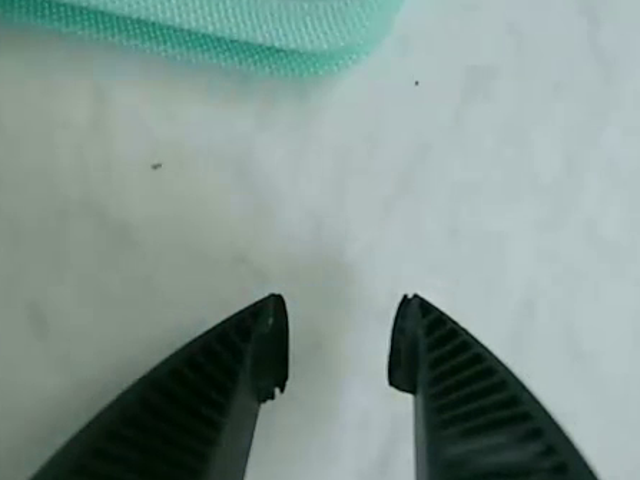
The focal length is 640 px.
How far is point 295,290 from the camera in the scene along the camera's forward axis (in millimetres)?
160

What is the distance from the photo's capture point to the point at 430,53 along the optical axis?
0.171m

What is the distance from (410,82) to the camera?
0.169 meters

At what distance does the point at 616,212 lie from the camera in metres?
0.180

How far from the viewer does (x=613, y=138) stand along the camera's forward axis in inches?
7.11

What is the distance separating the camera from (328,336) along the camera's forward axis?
0.530ft

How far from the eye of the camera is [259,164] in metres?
0.160

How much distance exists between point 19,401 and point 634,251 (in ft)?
0.536

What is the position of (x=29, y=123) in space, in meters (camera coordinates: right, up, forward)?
(-0.067, 0.027, 0.151)

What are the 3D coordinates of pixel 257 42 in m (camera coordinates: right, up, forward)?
(-0.015, 0.047, 0.154)

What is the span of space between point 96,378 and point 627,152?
15.3 cm

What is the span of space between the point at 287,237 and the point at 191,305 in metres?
0.029

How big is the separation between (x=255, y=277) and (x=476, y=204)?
0.062m

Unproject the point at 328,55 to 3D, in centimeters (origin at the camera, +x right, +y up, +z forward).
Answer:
(0.2, 4.7, 16.3)

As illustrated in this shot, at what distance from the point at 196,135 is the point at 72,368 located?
0.201ft

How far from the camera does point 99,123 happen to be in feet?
0.502

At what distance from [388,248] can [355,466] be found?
55mm

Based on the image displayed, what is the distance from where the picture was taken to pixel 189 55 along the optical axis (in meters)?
0.156
